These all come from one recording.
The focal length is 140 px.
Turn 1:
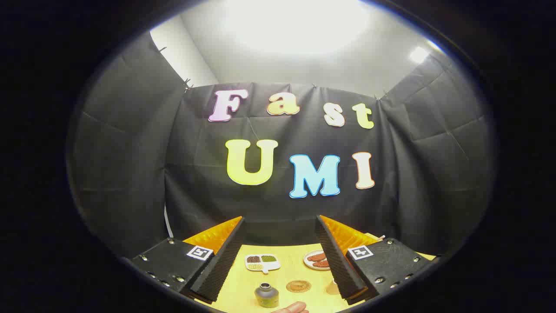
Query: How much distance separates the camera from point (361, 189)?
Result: I'd say 87.0 cm.
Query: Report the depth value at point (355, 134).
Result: The depth is 96.9 cm.
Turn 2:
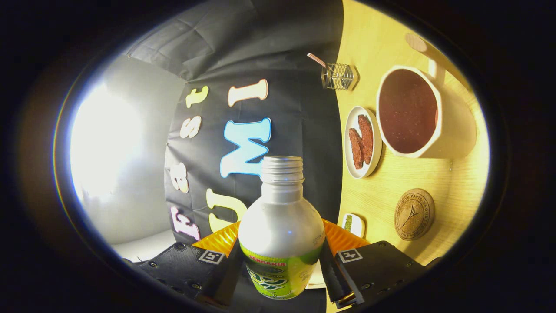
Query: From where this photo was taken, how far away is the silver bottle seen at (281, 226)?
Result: Somewhere near 7.8 cm.
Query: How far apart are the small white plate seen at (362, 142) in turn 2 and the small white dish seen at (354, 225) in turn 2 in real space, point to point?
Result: Around 23.2 cm.
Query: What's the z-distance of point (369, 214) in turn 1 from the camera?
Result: About 83.7 cm from the camera.
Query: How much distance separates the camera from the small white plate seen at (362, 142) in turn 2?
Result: It's about 30.6 cm away.
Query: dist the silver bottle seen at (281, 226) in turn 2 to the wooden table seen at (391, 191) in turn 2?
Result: roughly 21.9 cm
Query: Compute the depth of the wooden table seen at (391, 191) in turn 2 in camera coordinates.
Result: I'd say 18.8 cm.
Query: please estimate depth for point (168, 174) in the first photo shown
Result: Around 71.4 cm.
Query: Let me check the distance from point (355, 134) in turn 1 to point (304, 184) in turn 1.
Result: About 59.6 cm.
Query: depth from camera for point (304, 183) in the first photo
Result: Estimated at 82.4 cm.
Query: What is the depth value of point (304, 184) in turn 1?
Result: It's 82.2 cm away.
